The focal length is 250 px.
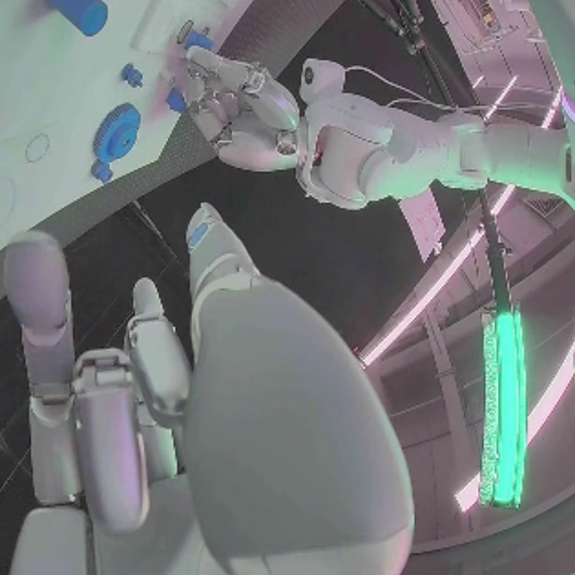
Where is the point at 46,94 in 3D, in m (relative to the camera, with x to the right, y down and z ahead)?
(-0.158, -0.123, 0.100)

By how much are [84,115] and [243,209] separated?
947mm

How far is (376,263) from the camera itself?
122.2 cm

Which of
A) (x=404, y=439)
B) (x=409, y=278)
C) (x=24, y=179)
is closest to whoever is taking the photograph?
(x=24, y=179)

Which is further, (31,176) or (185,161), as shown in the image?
(185,161)

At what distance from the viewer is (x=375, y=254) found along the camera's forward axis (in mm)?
1210

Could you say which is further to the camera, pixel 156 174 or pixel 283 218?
pixel 283 218

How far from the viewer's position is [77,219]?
0.858 feet

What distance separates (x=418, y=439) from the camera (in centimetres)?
253.7

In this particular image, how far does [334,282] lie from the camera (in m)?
1.216

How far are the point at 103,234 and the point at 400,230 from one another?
134.9cm

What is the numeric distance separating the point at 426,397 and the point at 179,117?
305.5cm

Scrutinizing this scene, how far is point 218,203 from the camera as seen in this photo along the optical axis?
3.492ft

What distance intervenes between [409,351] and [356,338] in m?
1.854

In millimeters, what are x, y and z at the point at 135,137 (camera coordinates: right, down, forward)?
(-166, -148, 234)

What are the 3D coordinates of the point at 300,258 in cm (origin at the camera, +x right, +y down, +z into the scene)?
(6.1, -10.9, 117.2)

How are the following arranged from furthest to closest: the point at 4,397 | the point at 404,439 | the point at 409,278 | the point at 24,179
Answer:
the point at 404,439
the point at 409,278
the point at 4,397
the point at 24,179

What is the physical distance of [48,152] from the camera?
0.448 feet

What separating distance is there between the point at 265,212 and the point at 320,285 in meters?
0.378

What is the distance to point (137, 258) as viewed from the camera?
0.922 m

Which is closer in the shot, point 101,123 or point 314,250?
point 101,123

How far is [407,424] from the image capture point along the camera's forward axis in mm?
2533

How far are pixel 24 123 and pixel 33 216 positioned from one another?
10.8 cm
